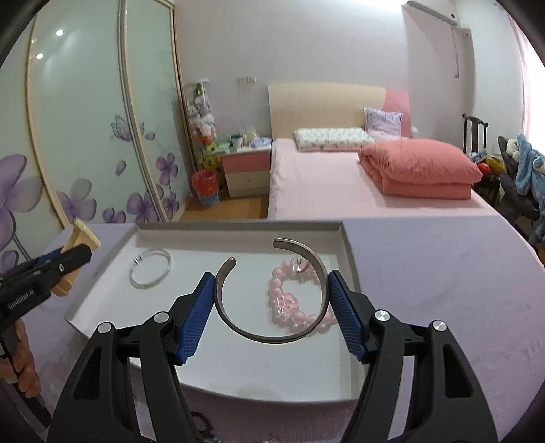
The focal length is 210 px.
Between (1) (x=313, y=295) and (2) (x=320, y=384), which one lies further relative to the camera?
(1) (x=313, y=295)

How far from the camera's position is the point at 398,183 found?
917 mm

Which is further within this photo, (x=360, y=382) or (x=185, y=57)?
(x=185, y=57)

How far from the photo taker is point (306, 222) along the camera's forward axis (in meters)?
0.268

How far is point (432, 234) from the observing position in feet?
0.864

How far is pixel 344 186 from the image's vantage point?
1.084 meters

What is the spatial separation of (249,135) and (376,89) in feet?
4.488

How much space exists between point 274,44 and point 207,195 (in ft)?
5.298

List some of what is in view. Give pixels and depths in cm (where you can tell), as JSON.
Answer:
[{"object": "open silver cuff bangle", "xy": [307, 256]}, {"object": "pink bead bracelet", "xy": [290, 307]}, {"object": "thin silver bracelet", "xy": [152, 269]}, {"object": "purple-covered table", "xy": [443, 290], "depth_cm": 18.0}, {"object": "dark bead bracelet", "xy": [204, 426]}]

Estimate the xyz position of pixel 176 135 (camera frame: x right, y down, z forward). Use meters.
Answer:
(-0.920, -0.826, 1.762)

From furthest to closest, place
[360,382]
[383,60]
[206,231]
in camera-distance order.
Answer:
1. [383,60]
2. [206,231]
3. [360,382]

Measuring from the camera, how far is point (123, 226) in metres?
0.369

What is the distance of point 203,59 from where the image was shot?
1.553m

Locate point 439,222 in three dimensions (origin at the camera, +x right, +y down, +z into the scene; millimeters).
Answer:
(295, 3, 283)

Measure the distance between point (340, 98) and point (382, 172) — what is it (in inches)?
45.19

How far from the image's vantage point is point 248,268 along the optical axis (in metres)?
0.250

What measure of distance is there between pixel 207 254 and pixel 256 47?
208.9cm

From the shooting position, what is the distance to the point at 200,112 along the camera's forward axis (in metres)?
1.705
